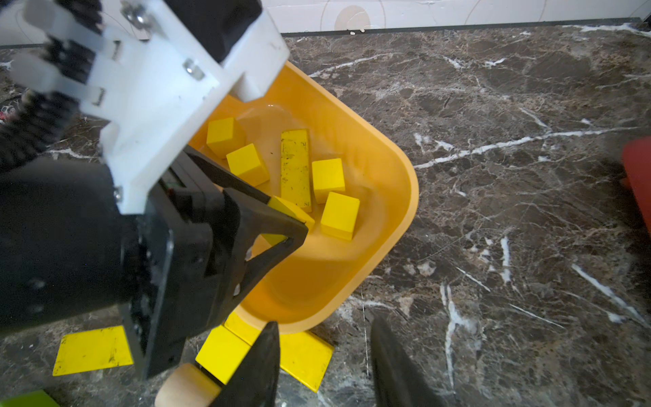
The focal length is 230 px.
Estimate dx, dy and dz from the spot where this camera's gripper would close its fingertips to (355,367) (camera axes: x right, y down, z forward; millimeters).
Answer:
(26, 76, 92)

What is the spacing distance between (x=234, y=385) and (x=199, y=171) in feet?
0.285

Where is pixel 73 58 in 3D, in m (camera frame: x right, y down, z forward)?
(-0.075, -0.040, 0.068)

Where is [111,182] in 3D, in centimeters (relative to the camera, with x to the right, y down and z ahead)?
(-7.9, -0.6, 8.5)

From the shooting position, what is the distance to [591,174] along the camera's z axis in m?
0.227

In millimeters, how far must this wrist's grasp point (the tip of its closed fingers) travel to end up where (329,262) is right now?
120

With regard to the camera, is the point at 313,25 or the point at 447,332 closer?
the point at 447,332

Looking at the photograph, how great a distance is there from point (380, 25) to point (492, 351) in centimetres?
41.9

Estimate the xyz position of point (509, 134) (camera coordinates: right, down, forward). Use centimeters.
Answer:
(20.6, -6.9, 25.3)

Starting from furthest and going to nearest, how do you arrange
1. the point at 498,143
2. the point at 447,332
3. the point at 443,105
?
1. the point at 443,105
2. the point at 498,143
3. the point at 447,332

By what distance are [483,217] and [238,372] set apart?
24.0cm

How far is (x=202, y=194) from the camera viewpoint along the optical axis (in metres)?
0.097

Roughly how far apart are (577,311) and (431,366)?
0.420 feet

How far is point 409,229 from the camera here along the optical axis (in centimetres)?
22.4

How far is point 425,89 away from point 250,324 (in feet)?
0.998

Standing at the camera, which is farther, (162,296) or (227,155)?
(227,155)

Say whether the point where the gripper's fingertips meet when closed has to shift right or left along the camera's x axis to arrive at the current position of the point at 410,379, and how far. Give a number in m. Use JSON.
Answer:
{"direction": "right", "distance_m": 0.024}

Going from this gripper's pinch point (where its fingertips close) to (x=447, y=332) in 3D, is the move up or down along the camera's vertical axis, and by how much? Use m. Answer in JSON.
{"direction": "down", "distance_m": 0.051}

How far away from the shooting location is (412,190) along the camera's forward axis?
16.7 centimetres

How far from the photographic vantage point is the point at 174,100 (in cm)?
8.1

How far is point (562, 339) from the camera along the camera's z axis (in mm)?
181

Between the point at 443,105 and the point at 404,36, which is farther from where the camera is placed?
the point at 404,36

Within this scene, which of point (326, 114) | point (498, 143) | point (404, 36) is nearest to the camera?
point (326, 114)

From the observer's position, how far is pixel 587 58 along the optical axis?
28.2cm

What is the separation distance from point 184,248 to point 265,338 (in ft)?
0.132

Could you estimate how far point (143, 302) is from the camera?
8.6 cm

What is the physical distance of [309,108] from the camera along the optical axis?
0.821 feet
